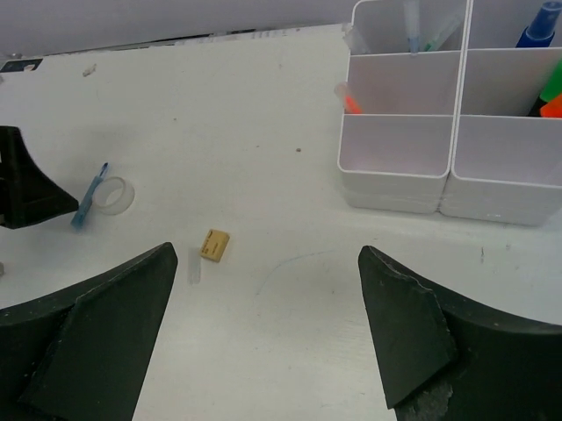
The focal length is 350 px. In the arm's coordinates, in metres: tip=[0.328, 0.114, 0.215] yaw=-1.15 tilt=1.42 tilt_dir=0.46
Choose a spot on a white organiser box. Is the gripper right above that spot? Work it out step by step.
White organiser box: pixel (443, 138)
Spot straight below the gripper: (332, 338)
Error right in the image ~ 0.117 m
Error up in the image ~ 0.146 m
Image right, in the arm's axes = (cos(yaw), sin(yaw)) = (cos(-1.15), sin(-1.15)) = (0.408, -0.913)
Image up, in the arm's axes = (-sin(yaw), cos(yaw)) = (0.913, 0.408)
Move = error right * image right + error up * image up = 0.117 * (0.408, -0.913) + 0.146 * (0.913, 0.408) = (0.181, -0.047) m
Goal = tip + move = (0.328, 0.114) + (0.181, -0.047) = (0.509, 0.067) m
Length of the move = sqrt(0.181**2 + (-0.047)**2) = 0.187 m
Lined up (within 0.02 m)? 0.187 >= 0.02, so no
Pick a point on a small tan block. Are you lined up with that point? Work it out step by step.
Small tan block: pixel (215, 243)
Spot straight below the gripper: (332, 338)
Error right in the image ~ -0.120 m
Error up in the image ~ 0.103 m
Image right, in the arm's axes = (cos(yaw), sin(yaw)) = (cos(-1.15), sin(-1.15)) = (0.408, -0.913)
Image up, in the arm's axes = (-sin(yaw), cos(yaw)) = (0.913, 0.408)
Move = error right * image right + error up * image up = -0.120 * (0.408, -0.913) + 0.103 * (0.913, 0.408) = (0.045, 0.152) m
Goal = tip + move = (0.328, 0.114) + (0.045, 0.152) = (0.373, 0.266) m
Length of the move = sqrt(0.045**2 + 0.152**2) = 0.159 m
Lined up (within 0.02 m)? 0.159 >= 0.02, so no
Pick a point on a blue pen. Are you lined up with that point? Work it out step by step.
Blue pen: pixel (76, 223)
Spot straight below the gripper: (332, 338)
Error right in the image ~ -0.332 m
Error up in the image ~ 0.159 m
Image right, in the arm's axes = (cos(yaw), sin(yaw)) = (cos(-1.15), sin(-1.15)) = (0.408, -0.913)
Image up, in the arm's axes = (-sin(yaw), cos(yaw)) = (0.913, 0.408)
Move = error right * image right + error up * image up = -0.332 * (0.408, -0.913) + 0.159 * (0.913, 0.408) = (0.010, 0.368) m
Goal = tip + move = (0.328, 0.114) + (0.010, 0.368) = (0.338, 0.482) m
Length of the move = sqrt(0.010**2 + 0.368**2) = 0.368 m
Lined up (within 0.02 m)? 0.368 >= 0.02, so no
